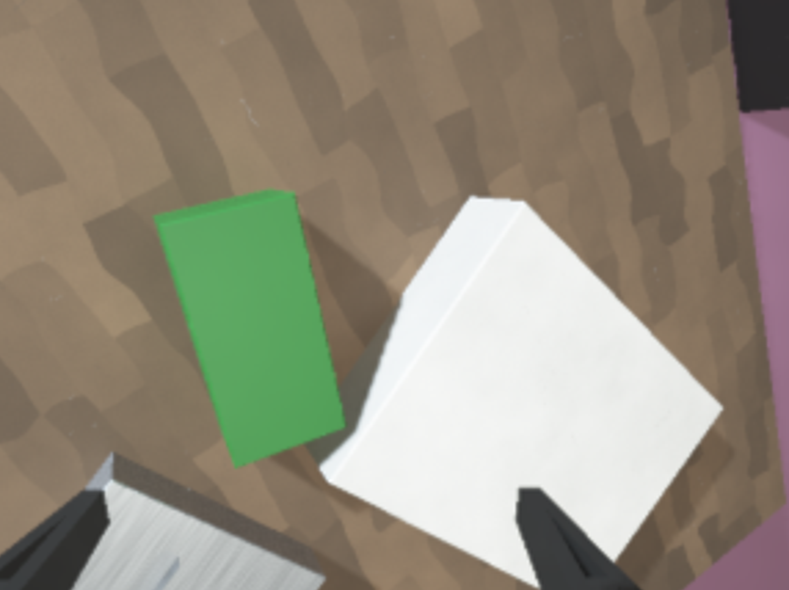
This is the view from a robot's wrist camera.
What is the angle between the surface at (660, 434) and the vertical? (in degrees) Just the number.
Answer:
90
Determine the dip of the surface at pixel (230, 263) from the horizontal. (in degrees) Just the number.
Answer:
0
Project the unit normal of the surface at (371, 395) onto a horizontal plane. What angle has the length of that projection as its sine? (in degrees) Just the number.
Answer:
89
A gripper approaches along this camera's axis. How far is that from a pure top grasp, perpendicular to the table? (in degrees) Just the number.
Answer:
29
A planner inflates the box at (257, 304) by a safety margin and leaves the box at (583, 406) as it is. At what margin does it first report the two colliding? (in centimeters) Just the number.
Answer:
0.7
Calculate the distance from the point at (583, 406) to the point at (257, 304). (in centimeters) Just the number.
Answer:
15.4
